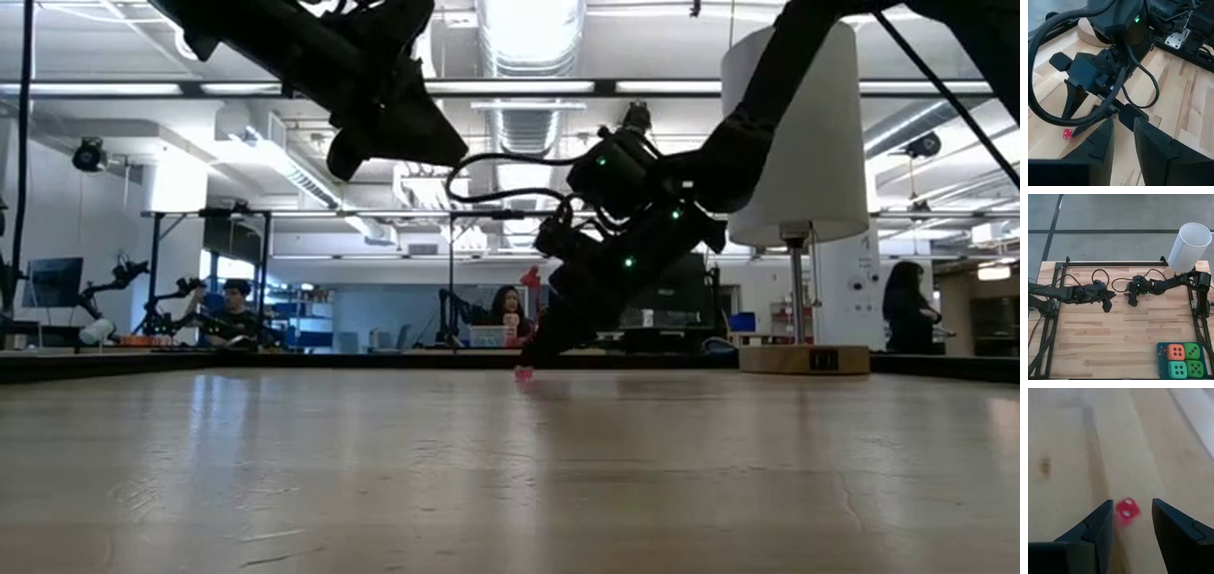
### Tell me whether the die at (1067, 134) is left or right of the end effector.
left

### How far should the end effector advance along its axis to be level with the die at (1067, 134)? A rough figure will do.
~16 cm

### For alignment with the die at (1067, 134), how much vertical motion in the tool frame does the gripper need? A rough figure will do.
11 cm down

